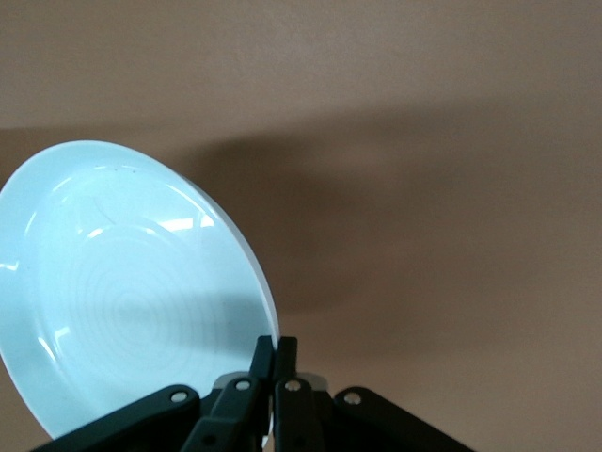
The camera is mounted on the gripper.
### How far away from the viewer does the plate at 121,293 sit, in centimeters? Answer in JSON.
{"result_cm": 19.9}

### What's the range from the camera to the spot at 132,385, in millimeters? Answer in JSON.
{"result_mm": 208}

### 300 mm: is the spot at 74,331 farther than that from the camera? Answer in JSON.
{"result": false}

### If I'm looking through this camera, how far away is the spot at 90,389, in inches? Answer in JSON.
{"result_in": 8.4}

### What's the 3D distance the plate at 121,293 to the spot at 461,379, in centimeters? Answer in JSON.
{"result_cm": 40.3}

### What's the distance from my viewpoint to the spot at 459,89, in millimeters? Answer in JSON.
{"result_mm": 323}

